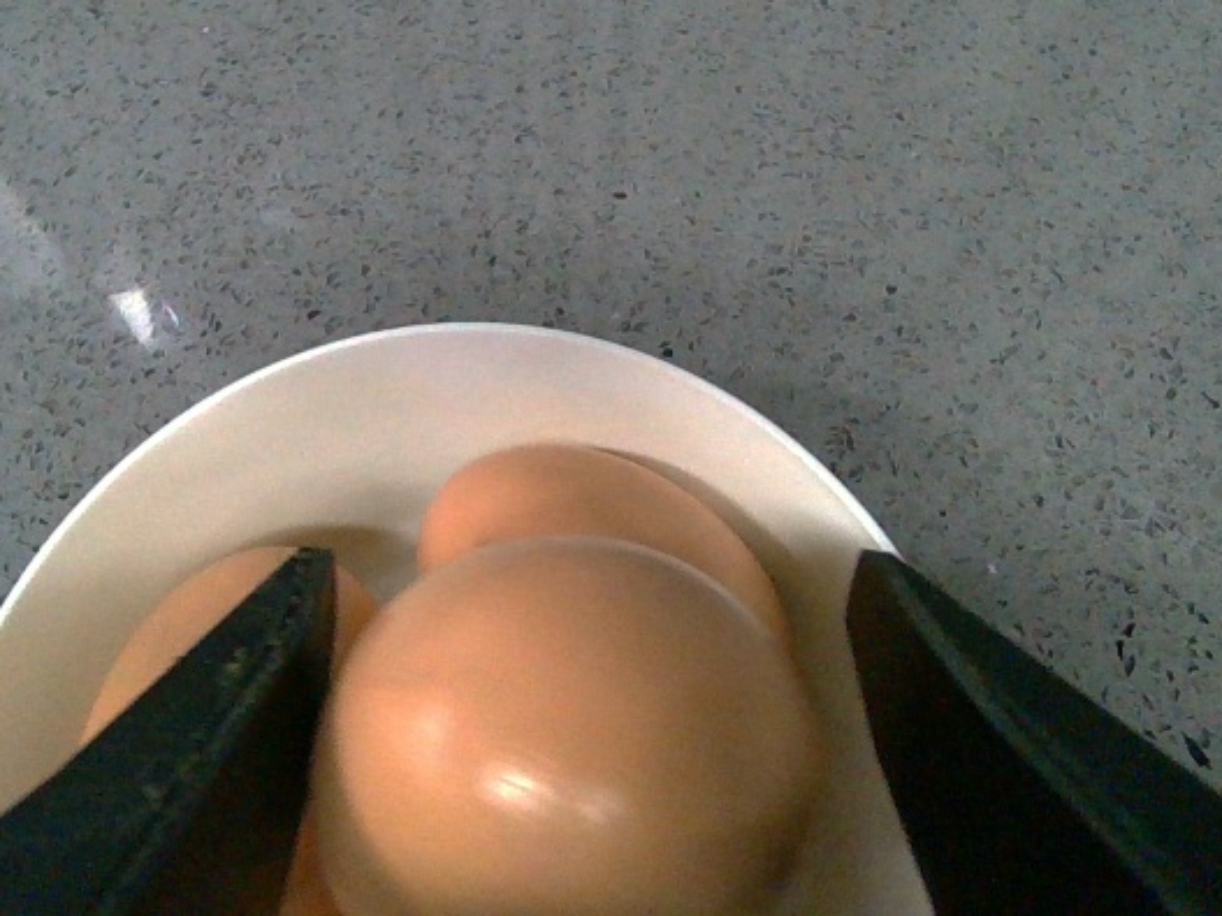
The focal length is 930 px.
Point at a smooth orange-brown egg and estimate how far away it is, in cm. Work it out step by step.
Location: (532, 488)
Edges: (438, 495), (756, 559)
Apparent size = √((756 − 438)² + (559 − 495)²) = 324 px
True size ≈ 4.3 cm
Distance from the camera = focal length × true size / apparent size = 930 × 4.3 / 324 = 12.3 cm
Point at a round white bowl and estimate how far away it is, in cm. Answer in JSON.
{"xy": [330, 446], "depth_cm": 13.4}
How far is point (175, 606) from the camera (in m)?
0.117
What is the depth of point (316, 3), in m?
0.251
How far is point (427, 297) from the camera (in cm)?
19.4
